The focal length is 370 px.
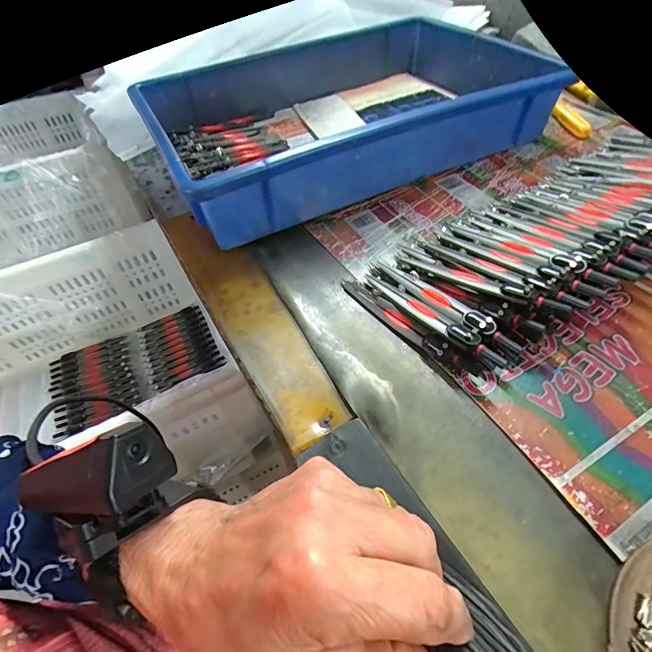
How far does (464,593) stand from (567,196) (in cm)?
31.9

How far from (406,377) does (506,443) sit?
71mm

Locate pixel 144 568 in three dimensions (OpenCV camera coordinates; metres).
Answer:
(-0.074, 0.099, 0.153)

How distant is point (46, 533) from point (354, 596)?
162 millimetres

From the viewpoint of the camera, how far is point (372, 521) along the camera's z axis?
0.14 metres

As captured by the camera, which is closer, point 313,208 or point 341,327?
point 341,327

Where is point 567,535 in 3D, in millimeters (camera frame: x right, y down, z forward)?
(125, 108, 192)

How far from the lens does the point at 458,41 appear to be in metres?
0.49

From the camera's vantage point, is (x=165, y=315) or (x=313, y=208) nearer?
(x=313, y=208)

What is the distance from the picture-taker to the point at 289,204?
1.112ft

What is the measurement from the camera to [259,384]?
0.832ft

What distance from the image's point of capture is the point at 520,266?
26.9 centimetres

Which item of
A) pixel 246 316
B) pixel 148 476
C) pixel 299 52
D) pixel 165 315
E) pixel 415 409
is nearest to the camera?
pixel 148 476

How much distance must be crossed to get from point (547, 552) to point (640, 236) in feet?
0.74

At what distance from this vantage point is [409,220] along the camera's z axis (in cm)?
36.3

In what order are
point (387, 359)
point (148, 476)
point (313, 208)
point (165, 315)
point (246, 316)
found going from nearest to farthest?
point (148, 476)
point (387, 359)
point (246, 316)
point (313, 208)
point (165, 315)

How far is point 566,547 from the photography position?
7.45 inches

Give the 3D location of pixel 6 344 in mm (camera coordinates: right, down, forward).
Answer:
(-518, 31, 605)

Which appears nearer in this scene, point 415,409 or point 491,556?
point 491,556

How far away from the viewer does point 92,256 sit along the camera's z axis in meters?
0.56

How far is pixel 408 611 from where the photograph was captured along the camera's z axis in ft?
0.39

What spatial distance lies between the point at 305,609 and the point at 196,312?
2.112 feet

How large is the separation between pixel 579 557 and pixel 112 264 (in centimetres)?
64.6
